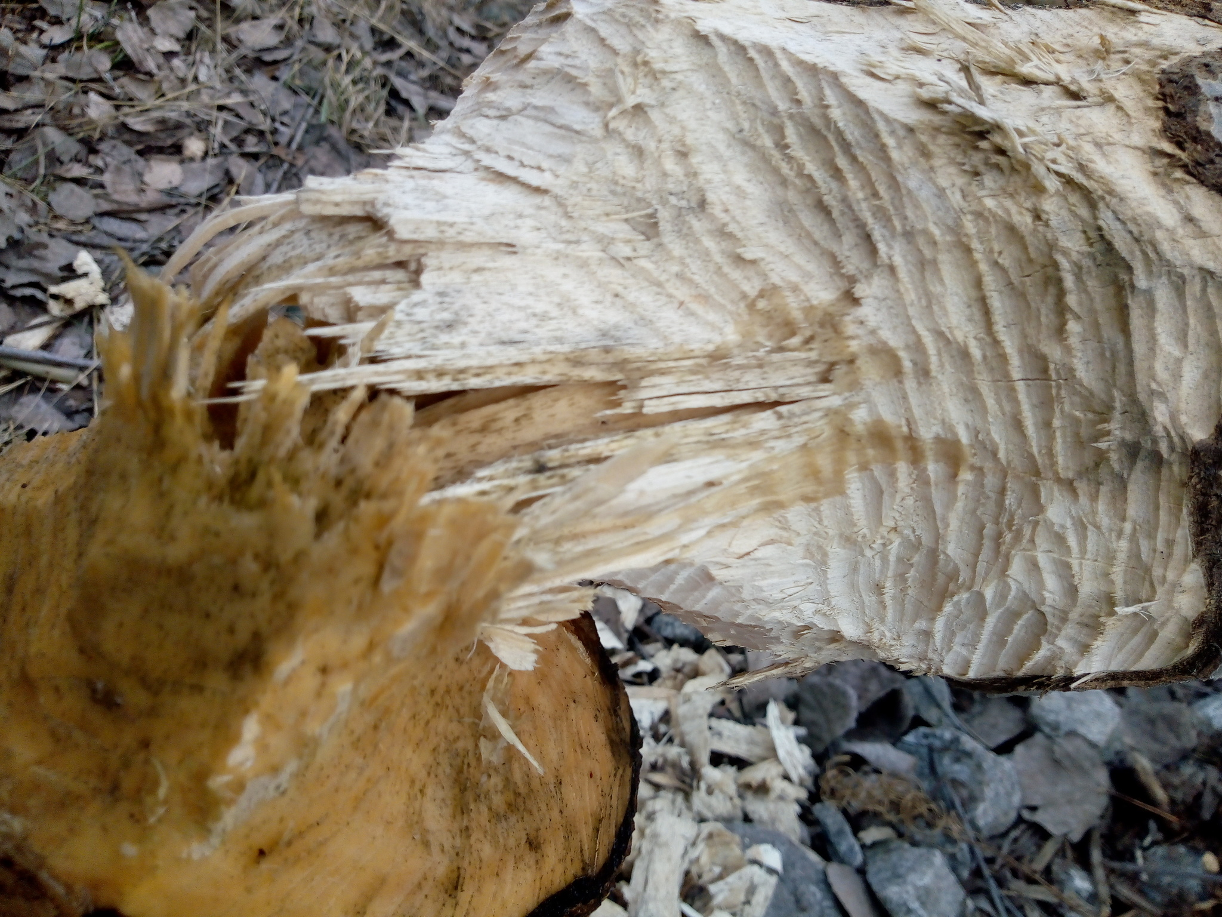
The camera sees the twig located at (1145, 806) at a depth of 48.0 centimeters.
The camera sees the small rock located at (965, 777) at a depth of 46.1 centimeters.
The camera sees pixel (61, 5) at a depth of 44.0 centimeters.
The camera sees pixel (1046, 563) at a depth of 26.6 centimeters.
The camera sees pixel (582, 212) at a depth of 25.8 centimeters.
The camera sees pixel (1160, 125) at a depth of 25.6 centimeters.
